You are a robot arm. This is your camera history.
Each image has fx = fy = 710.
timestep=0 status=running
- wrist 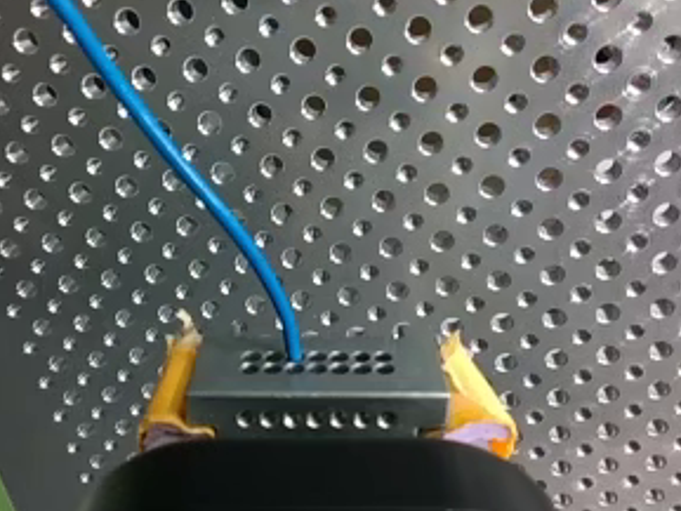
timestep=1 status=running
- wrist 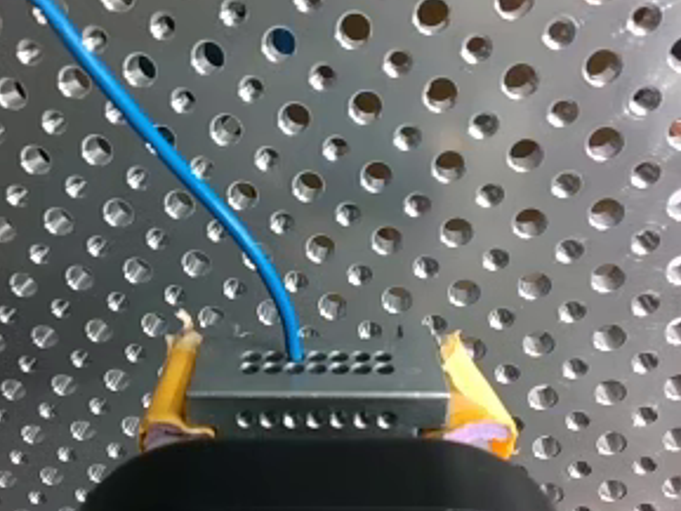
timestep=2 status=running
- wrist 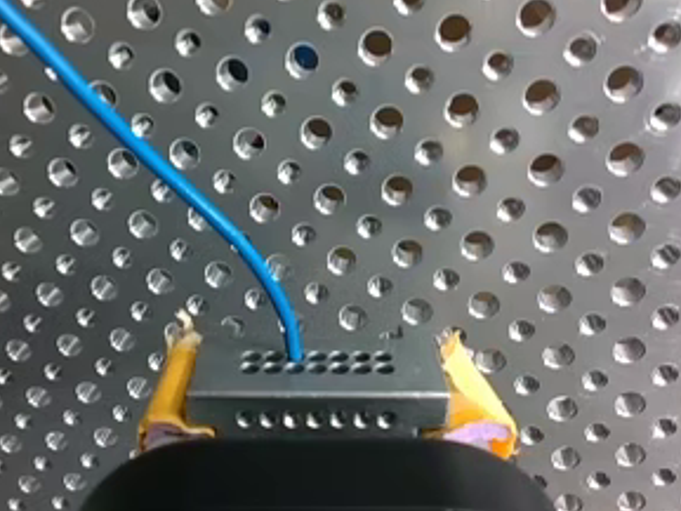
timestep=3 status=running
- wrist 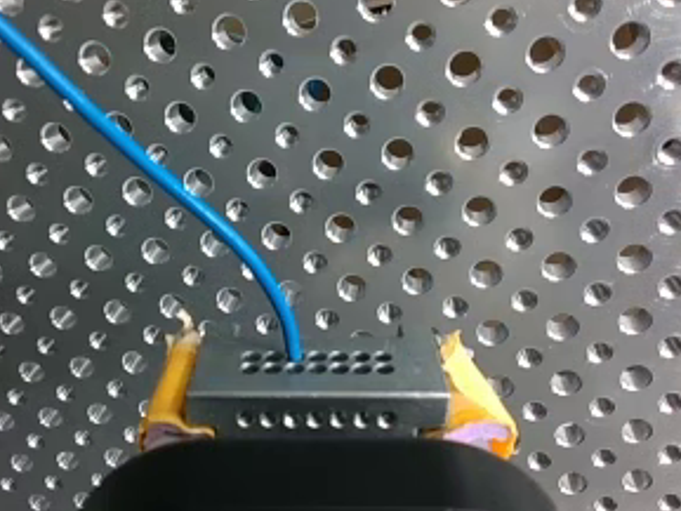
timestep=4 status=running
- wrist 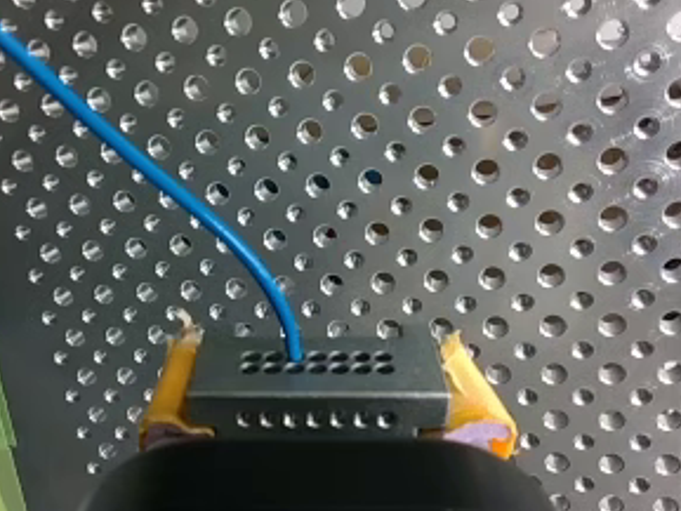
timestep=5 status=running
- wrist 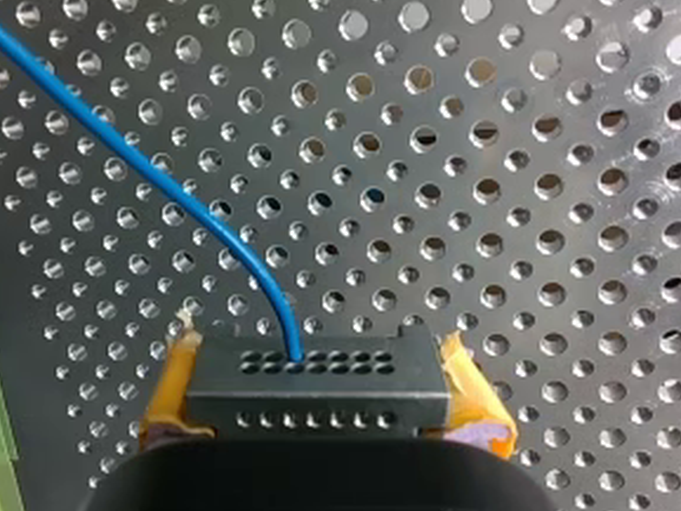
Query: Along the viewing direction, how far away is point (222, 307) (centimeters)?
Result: 28.8 cm
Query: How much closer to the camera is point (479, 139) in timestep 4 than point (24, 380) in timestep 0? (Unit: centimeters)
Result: 8.5 cm
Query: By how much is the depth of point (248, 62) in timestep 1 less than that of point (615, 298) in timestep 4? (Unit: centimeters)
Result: 6.6 cm
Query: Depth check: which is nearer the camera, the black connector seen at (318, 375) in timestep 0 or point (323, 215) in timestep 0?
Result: the black connector seen at (318, 375) in timestep 0
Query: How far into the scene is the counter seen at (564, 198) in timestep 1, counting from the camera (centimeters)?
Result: 20.1 cm
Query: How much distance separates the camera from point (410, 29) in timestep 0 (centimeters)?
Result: 24.9 cm
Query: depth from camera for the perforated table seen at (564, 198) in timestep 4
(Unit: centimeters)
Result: 24.8 cm
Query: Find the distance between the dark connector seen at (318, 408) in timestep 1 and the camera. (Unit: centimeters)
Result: 10.9 cm
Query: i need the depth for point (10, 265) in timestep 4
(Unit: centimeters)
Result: 30.2 cm
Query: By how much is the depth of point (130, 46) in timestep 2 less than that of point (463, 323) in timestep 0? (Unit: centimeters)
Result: 10.2 cm
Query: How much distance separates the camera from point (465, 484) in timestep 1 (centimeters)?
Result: 8.1 cm
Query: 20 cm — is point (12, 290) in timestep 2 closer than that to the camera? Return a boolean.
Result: false
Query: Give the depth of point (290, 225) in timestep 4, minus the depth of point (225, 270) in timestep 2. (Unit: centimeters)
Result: 4.3 cm
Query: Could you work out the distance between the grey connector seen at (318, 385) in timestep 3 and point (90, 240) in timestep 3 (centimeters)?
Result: 13.9 cm
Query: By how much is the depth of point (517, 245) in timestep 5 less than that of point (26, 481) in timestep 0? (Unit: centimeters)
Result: 10.7 cm
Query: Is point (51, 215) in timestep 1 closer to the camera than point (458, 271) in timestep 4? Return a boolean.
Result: true
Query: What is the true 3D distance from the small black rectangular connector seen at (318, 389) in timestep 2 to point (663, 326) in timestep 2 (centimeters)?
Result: 14.5 cm
